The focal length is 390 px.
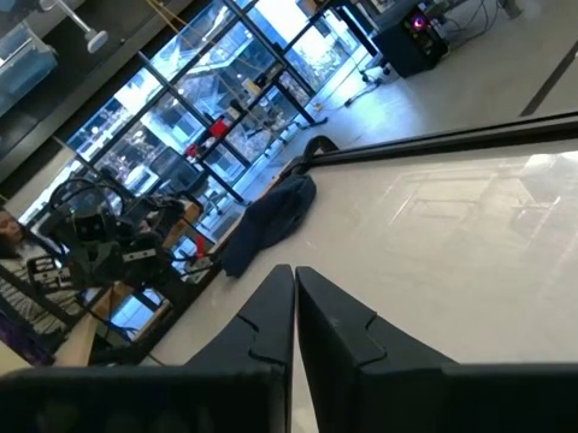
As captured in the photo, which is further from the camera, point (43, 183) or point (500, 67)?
point (43, 183)

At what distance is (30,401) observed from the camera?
3.4cm

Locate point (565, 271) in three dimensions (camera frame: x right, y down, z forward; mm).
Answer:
(180, 36, 264)

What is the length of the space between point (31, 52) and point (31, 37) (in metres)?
0.116

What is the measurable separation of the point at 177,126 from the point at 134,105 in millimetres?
453

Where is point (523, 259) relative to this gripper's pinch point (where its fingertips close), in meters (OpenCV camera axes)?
(0.166, 0.013, 0.185)

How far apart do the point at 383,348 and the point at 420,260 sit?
0.326m

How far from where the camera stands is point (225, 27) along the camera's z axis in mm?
3787

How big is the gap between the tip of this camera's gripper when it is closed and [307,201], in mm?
562

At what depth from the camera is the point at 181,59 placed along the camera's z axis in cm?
374.7

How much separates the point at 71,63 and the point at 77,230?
3.610 metres

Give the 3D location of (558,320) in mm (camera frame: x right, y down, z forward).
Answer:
(163, 63, 245)

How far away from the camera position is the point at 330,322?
0.076 meters

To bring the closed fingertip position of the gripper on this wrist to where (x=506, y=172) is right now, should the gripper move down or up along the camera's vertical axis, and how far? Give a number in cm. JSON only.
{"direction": "up", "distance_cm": 6.0}

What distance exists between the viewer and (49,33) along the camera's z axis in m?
3.356

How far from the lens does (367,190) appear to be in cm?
55.5

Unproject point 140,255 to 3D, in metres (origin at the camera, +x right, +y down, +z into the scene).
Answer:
(-0.236, 0.062, 0.607)

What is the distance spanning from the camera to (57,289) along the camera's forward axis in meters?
0.557

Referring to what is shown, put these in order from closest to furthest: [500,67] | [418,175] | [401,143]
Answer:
1. [418,175]
2. [401,143]
3. [500,67]

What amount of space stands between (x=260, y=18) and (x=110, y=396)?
4.317 m

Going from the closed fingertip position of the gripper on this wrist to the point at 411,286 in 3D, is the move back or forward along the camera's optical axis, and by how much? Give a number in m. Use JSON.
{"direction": "forward", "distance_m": 0.247}

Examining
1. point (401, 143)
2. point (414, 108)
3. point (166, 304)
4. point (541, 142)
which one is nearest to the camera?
point (541, 142)

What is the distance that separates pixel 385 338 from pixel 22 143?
4234 millimetres

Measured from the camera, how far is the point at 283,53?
3960 mm

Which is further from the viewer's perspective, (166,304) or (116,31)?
(116,31)

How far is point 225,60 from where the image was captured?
3.876 m

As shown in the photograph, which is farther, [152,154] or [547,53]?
[152,154]
